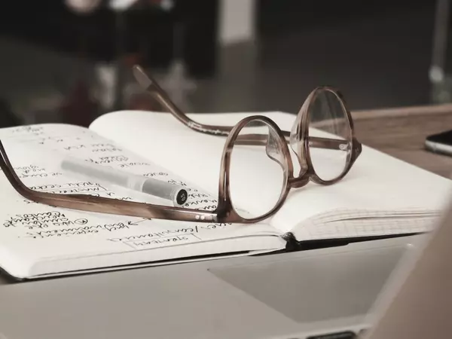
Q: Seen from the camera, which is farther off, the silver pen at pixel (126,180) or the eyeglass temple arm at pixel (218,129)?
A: Looks like the eyeglass temple arm.
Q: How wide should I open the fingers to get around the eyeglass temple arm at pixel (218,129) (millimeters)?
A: That'd be about 6 mm.
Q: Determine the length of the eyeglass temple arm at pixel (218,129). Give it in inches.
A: 5.6 in, roughly.
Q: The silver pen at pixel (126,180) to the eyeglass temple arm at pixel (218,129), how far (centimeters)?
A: The distance is about 12.3 cm.
